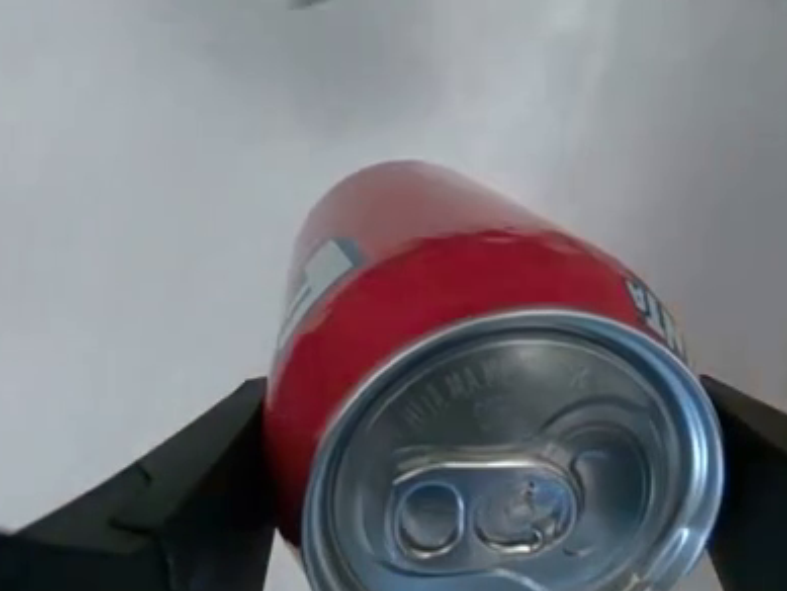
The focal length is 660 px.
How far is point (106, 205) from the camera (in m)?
0.318
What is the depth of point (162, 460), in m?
0.076
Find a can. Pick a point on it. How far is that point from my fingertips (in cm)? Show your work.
Where the fingertips would meet: at (484, 419), depth ≈ 10.9 cm
Can: at (492, 428), depth ≈ 8.1 cm
Forward = object depth - fingertip depth = 8.1 - 10.9 = -2.8 cm
Right of the fingertips ≈ -0.2 cm
Down from the fingertips ≈ -0.4 cm
Distance = sqrt(forward^2 + right^2 + down^2) = sqrt((-2.8)^2 + (-0.2)^2 + (-0.4)^2) = 2.8 cm
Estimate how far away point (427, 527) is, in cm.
8.4
